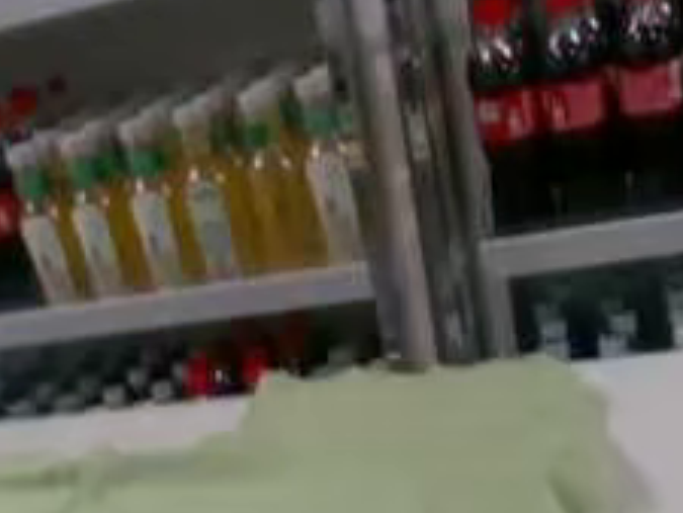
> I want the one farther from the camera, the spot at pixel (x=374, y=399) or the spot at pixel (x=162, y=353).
The spot at pixel (x=162, y=353)
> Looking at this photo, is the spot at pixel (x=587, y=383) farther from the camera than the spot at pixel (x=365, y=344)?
No
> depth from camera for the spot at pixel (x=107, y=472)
50.2 cm
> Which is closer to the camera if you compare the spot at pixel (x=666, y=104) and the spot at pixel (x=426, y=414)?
The spot at pixel (x=426, y=414)
